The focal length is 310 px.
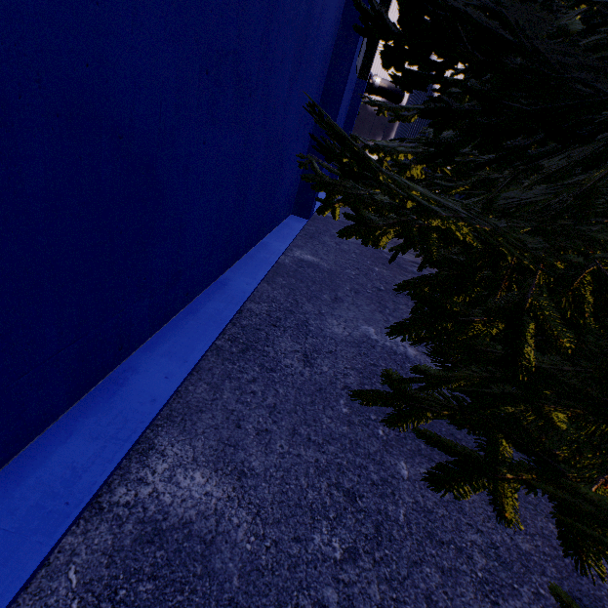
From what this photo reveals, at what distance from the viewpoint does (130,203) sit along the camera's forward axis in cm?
199

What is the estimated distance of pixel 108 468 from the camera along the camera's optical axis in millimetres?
1822

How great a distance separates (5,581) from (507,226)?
3387 mm

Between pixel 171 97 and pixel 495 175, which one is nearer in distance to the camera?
pixel 171 97

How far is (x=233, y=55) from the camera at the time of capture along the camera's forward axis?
2.67m

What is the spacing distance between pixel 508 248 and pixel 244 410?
2.12 m

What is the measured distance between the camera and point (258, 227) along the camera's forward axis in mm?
5452

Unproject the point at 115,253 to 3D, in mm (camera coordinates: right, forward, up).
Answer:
(-1213, 2005, 328)

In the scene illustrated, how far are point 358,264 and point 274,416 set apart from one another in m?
4.55

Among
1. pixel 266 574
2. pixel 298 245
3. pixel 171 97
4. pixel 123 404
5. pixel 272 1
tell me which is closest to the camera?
pixel 266 574

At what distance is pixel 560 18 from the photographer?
2.14 meters

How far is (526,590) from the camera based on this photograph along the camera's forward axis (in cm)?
191

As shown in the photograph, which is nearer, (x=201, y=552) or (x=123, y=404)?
(x=201, y=552)

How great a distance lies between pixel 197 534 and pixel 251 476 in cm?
44

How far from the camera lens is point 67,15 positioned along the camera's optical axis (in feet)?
4.10

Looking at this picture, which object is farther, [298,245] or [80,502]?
[298,245]

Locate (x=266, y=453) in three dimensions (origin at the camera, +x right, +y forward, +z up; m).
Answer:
(-0.27, 2.23, -1.06)

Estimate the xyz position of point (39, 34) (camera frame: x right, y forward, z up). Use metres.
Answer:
(-1.01, 1.18, 1.02)

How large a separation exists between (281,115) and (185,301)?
10.5ft

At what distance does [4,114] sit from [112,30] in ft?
2.32

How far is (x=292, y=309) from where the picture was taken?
412 cm

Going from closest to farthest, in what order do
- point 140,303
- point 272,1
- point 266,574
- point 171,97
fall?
1. point 266,574
2. point 171,97
3. point 140,303
4. point 272,1

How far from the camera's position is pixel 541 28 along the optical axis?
52.1 inches
